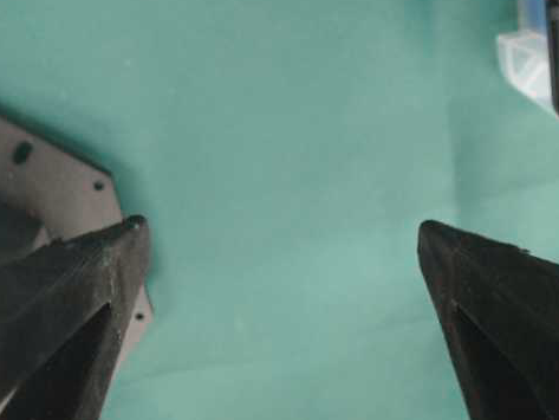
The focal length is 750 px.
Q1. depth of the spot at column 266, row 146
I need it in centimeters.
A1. 41.2 cm

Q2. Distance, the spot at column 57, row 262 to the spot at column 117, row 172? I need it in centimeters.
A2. 28.6 cm

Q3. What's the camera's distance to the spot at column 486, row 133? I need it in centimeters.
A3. 42.4 cm

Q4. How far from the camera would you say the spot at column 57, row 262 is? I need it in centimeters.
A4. 12.8 cm

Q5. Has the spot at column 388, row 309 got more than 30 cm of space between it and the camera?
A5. yes

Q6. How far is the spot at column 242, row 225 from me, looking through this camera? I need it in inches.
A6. 16.9 in

